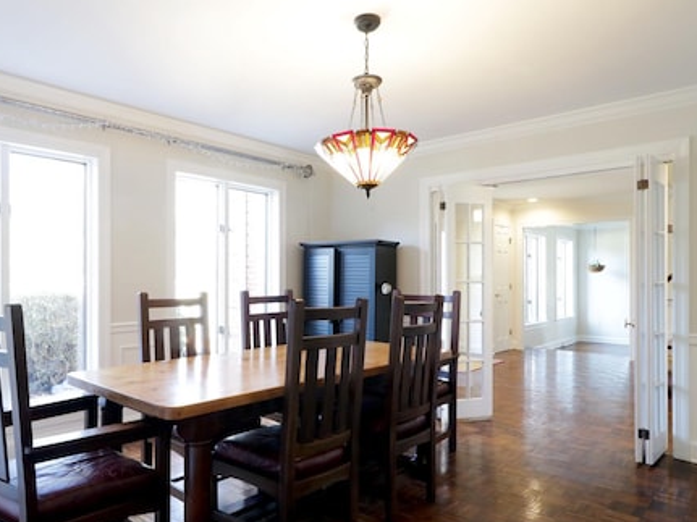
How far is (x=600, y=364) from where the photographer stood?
25.0 feet

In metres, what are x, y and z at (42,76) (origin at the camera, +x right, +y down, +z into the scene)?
(-1.96, -1.18, 3.07)

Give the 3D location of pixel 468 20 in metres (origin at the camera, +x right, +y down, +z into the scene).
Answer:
(0.57, -1.17, 2.59)

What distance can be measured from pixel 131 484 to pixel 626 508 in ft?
8.33

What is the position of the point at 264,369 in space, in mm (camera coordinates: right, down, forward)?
(-413, 524, 2427)

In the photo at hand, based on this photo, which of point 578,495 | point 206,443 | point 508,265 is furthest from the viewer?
point 508,265

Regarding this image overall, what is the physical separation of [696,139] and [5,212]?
4634mm

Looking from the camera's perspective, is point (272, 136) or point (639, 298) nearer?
point (639, 298)

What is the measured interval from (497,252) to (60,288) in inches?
259

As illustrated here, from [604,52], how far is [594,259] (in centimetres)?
842

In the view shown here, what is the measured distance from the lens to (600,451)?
12.4ft

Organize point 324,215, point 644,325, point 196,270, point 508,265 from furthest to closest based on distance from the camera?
point 508,265
point 324,215
point 196,270
point 644,325

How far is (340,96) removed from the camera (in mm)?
3616

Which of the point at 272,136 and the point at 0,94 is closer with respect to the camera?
the point at 0,94

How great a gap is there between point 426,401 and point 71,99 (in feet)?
10.1

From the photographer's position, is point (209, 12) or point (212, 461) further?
point (209, 12)

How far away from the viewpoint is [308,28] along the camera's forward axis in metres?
2.59

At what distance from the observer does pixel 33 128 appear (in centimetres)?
321

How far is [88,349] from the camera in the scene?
3.55 m

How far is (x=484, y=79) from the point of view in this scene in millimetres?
3384

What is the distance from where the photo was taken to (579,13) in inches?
102

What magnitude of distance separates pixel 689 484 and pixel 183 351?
3117 millimetres

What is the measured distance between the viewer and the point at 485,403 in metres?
4.47
